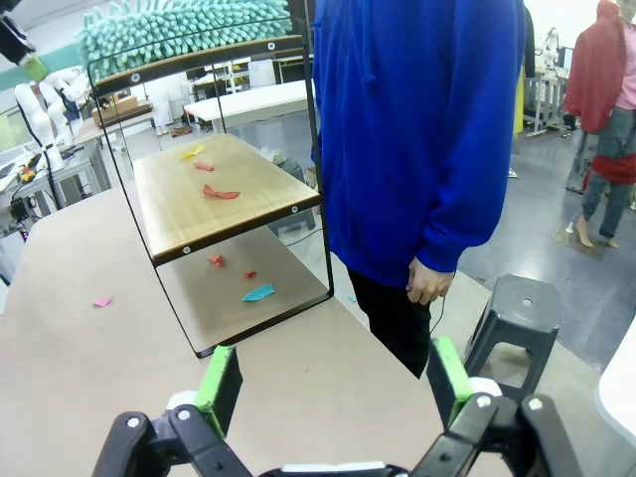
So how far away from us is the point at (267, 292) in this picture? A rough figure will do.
approx. 0.53 m

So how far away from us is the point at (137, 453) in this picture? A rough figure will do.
approx. 0.09 m

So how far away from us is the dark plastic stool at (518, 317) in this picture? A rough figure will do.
approx. 1.00 m

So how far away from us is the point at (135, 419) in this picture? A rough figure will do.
approx. 0.10 m

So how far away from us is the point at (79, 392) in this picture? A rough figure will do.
approx. 0.39 m

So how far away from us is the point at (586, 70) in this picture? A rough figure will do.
approx. 1.36 m

